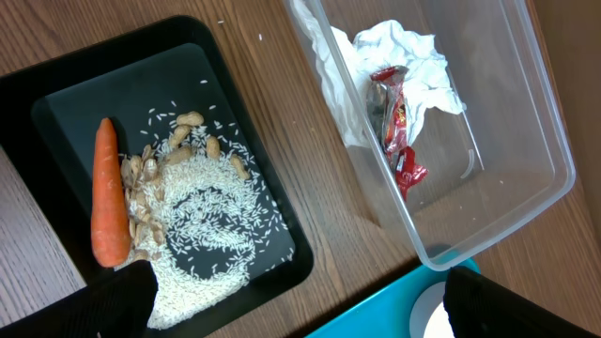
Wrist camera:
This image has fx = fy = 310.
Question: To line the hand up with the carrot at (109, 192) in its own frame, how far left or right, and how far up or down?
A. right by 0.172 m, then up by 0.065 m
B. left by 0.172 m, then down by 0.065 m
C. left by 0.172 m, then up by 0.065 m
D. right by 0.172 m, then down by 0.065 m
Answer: B. left by 0.172 m, then down by 0.065 m

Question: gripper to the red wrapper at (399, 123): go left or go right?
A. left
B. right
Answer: B. right

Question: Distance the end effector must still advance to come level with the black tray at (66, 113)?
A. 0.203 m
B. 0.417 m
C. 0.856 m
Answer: A. 0.203 m

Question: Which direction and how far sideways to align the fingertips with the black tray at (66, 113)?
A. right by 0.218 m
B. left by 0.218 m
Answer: B. left by 0.218 m

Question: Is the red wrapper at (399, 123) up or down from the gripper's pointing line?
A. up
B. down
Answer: B. down

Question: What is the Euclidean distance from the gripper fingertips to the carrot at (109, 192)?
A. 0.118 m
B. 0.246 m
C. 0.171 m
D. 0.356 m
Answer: B. 0.246 m

